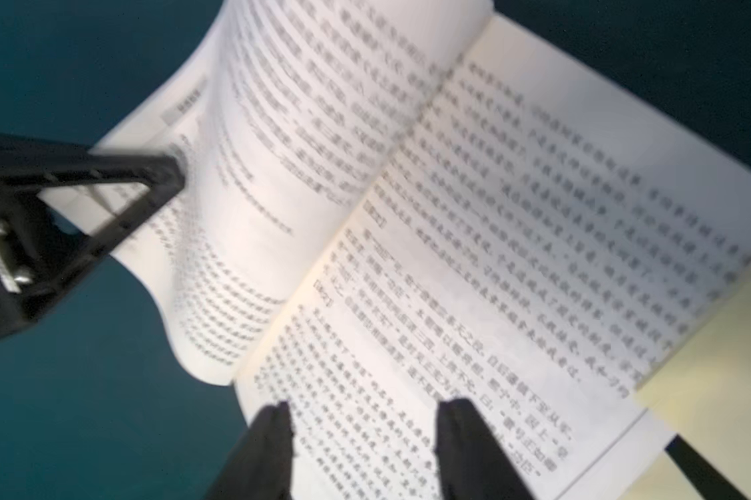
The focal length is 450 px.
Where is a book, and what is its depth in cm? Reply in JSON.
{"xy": [445, 223], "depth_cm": 16.7}
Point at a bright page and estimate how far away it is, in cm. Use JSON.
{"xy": [552, 231], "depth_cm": 15.2}
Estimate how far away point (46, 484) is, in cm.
31.7
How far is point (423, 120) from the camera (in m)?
0.17
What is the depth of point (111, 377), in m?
0.28
